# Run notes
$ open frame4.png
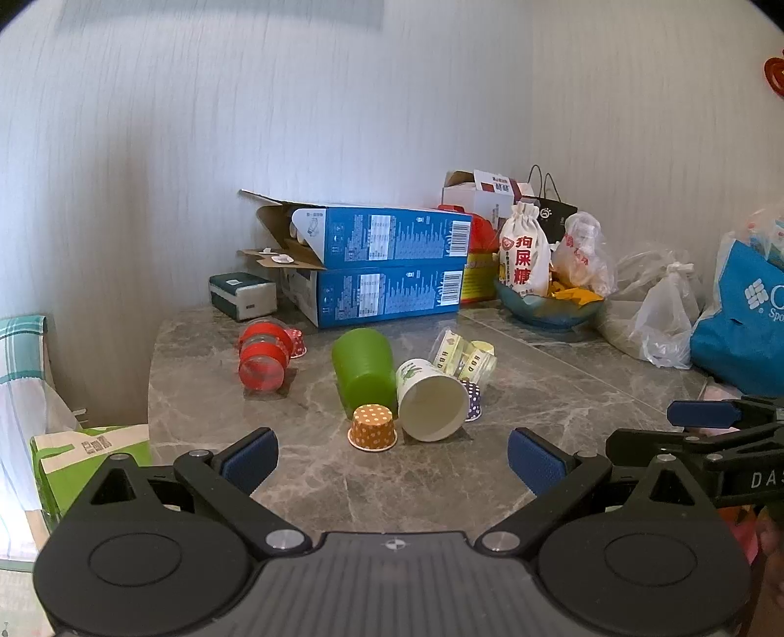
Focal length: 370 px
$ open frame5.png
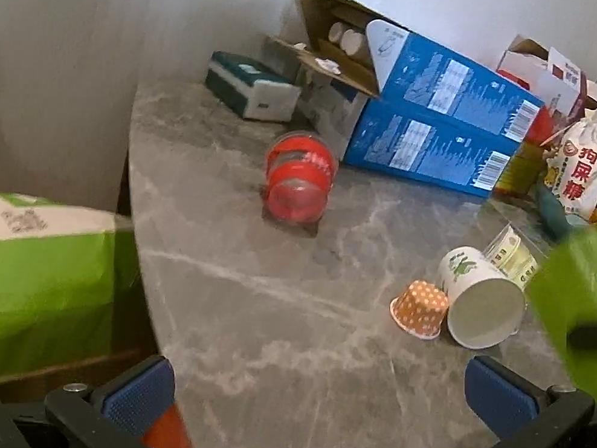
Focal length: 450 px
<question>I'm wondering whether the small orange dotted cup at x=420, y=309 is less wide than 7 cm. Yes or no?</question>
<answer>Yes.</answer>
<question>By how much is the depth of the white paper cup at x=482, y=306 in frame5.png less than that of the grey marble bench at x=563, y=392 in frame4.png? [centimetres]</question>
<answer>9.9 cm.</answer>
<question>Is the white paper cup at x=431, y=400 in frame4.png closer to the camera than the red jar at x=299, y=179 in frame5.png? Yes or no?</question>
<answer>Yes.</answer>
